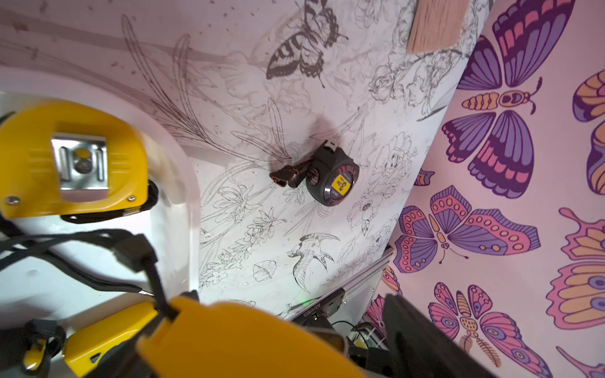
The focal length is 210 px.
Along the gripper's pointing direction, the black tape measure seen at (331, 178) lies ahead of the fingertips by 13 cm.
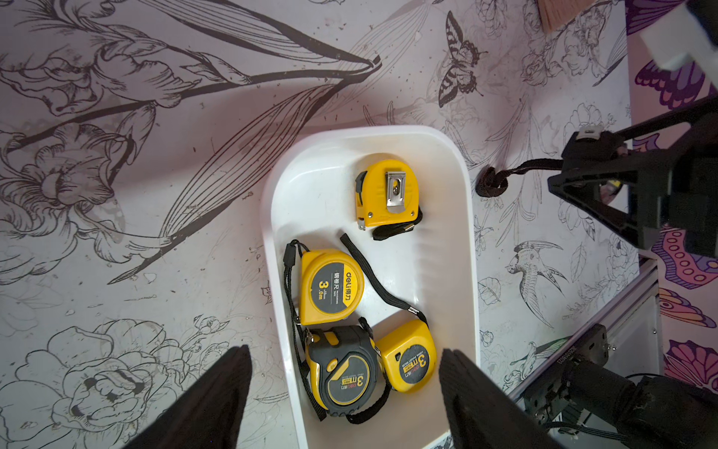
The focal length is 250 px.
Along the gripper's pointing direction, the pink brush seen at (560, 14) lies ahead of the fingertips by 32 cm.
